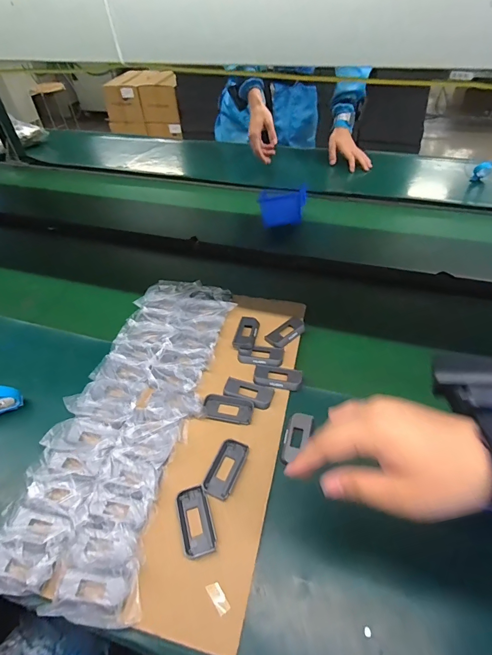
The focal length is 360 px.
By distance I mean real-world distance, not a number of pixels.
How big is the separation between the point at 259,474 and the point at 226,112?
1.280 meters

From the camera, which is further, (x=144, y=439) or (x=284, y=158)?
(x=284, y=158)

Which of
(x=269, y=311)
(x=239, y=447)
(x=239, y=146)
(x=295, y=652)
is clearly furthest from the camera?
(x=239, y=146)

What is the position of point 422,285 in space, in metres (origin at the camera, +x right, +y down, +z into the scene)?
(0.345, -0.083, 0.702)

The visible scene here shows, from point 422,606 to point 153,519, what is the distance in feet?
1.011

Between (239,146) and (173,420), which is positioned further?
(239,146)

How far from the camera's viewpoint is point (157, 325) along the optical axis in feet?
2.111

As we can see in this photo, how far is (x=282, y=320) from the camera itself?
64.6 cm

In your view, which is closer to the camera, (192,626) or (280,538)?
(192,626)

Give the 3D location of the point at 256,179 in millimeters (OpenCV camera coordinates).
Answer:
(40, -581, 1412)

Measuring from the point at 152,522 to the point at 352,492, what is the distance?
278 millimetres

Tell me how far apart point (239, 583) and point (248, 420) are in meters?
0.194

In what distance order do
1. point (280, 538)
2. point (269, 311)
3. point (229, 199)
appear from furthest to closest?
point (229, 199) → point (269, 311) → point (280, 538)

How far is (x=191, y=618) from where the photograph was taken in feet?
1.220

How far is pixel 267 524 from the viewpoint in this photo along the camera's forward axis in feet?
1.411

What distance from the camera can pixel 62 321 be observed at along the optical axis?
0.732 meters

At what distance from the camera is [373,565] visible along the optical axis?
406 millimetres

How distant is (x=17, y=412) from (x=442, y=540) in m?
0.611

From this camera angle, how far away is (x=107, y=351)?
63.5 cm

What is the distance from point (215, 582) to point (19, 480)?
12.01 inches

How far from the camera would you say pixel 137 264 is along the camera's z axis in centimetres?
97.8

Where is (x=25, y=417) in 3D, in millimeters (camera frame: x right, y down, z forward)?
(-343, 140, 560)

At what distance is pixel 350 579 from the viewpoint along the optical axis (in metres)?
0.397
